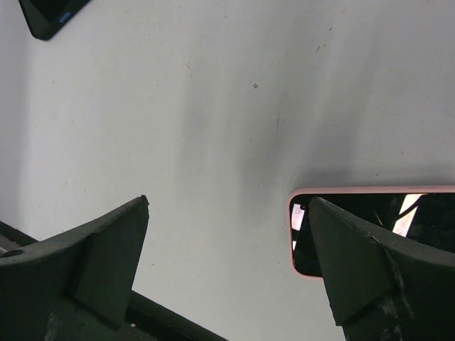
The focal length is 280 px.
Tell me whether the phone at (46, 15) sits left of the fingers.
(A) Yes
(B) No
A
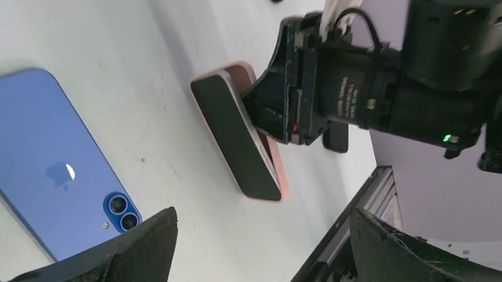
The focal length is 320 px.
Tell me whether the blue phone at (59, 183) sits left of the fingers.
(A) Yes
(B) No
A
